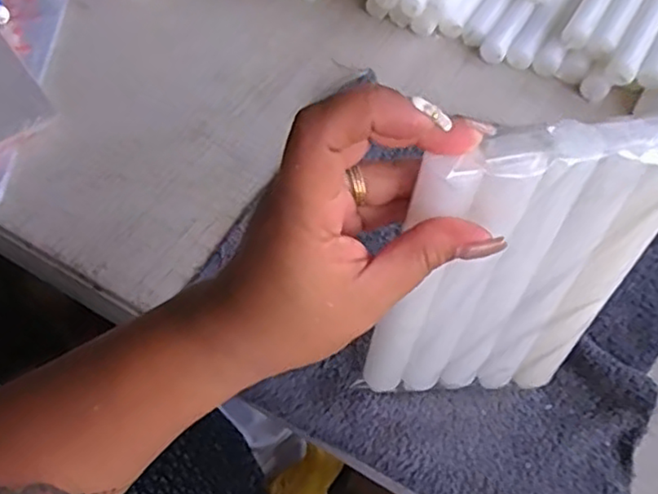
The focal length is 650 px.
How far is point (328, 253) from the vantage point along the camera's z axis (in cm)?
23.4

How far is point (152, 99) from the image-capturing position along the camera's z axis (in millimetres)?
545

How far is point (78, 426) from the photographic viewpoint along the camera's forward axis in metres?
0.273

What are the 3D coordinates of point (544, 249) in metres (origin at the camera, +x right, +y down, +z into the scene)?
(0.090, 0.002, 0.293)

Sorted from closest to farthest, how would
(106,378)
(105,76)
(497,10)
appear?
(106,378), (105,76), (497,10)

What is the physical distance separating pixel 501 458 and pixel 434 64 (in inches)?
14.02

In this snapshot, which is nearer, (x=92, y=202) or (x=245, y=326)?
(x=245, y=326)

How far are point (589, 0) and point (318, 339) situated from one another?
0.485m

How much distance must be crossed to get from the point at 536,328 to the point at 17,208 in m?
0.371

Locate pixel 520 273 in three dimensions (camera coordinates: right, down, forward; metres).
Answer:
(0.084, 0.013, 0.305)

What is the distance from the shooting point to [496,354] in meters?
0.363

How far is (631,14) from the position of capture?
1.948ft

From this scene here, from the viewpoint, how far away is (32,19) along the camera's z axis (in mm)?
587

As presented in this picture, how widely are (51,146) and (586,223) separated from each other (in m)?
0.399

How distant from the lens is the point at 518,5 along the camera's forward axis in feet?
2.051

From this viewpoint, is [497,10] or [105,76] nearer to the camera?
[105,76]

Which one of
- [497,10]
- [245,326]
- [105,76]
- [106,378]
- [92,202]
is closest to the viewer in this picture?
[245,326]

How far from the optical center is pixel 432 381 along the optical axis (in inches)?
15.19

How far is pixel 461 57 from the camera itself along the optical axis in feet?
1.984

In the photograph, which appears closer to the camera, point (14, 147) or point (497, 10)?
point (14, 147)

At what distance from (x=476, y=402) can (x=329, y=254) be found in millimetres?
214

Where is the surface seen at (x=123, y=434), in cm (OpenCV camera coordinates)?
(-9.1, 8.3, 27.4)

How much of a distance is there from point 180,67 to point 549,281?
1.265ft
